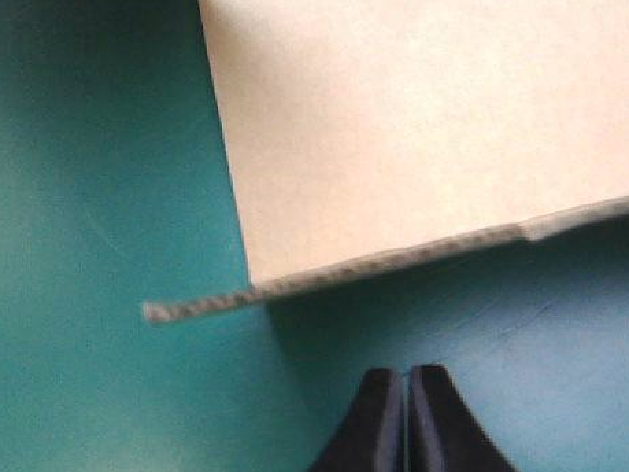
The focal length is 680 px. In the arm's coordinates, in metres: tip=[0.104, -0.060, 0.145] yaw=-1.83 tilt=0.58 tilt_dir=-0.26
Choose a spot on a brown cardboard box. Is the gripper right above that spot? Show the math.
Brown cardboard box: pixel (429, 100)
Where the gripper would land: (405, 407)
Error right in the picture ≈ 0.010 m
Error up in the picture ≈ 0.095 m
Picture right, in the arm's axes = (cos(yaw), sin(yaw)) = (cos(-1.83), sin(-1.83)) = (-0.256, -0.967)
Picture up, in the arm's axes = (-sin(yaw), cos(yaw)) = (0.967, -0.256)
Move = error right · picture right + error up · picture up = 0.010 · (-0.256, -0.967) + 0.095 · (0.967, -0.256) = (0.089, -0.034) m
Target = tip + move = (0.104, -0.060) + (0.089, -0.034) = (0.193, -0.094) m
Length of the move = √(0.089² + (-0.034)²) = 0.095 m
Lined up (within 0.02 m)? 0.095 ≥ 0.02, so no
